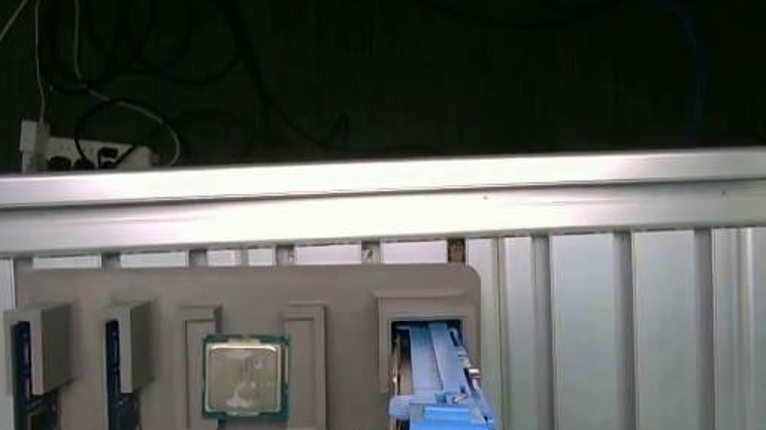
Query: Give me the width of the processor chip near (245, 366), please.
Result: 3.4 cm
